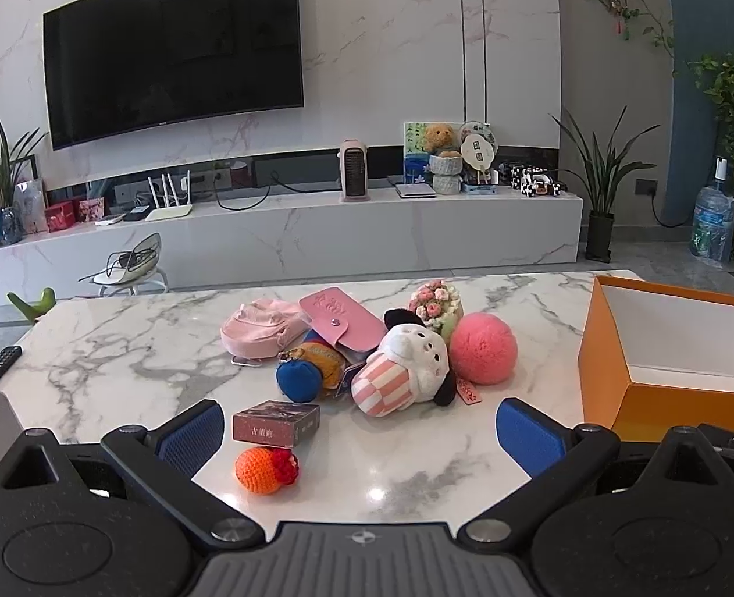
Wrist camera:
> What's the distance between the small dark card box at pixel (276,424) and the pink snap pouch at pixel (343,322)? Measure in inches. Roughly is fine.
6 inches
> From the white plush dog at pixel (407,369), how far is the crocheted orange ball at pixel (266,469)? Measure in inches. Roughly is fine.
7 inches
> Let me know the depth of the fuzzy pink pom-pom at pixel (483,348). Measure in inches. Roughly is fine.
18 inches
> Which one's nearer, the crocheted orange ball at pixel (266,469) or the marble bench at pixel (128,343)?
the crocheted orange ball
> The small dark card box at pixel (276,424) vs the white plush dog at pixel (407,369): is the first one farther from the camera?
no
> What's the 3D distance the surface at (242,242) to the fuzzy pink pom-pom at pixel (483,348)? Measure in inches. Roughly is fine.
56 inches
